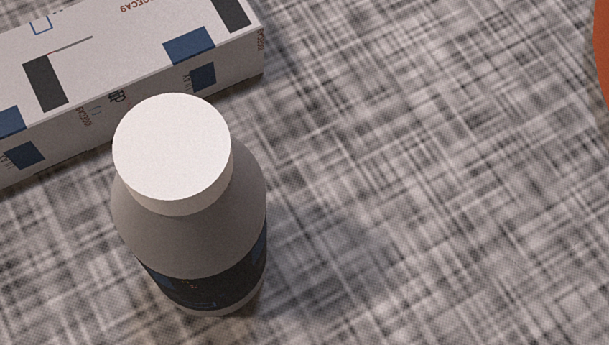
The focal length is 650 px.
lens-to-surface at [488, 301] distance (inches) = 11.1
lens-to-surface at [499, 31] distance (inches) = 13.1
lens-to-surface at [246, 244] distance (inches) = 7.9
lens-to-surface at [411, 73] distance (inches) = 12.7
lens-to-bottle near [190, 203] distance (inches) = 6.6
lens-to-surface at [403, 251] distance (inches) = 11.4
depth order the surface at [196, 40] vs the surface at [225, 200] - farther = surface at [196, 40]
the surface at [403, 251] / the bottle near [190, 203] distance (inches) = 5.7
